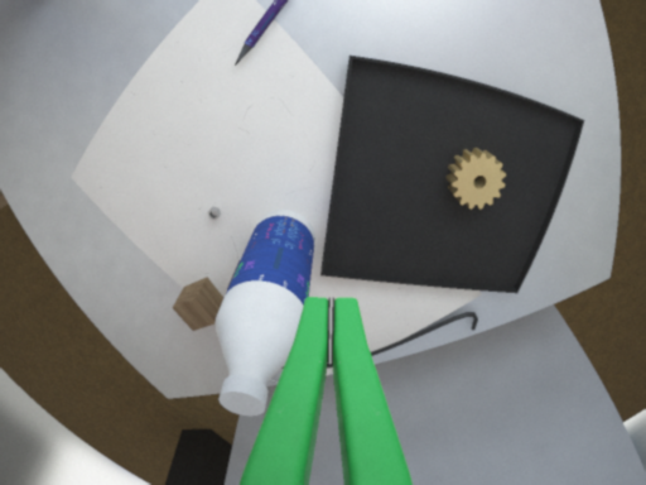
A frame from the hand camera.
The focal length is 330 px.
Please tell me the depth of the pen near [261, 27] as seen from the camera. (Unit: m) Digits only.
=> 0.245
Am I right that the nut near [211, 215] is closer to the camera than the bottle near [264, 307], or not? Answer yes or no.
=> no
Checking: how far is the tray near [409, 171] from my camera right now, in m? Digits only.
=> 0.319
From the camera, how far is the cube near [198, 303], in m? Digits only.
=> 0.368
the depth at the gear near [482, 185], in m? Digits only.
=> 0.304
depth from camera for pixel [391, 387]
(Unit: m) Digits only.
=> 0.706
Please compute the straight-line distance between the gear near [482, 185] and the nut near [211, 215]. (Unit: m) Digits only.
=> 0.293
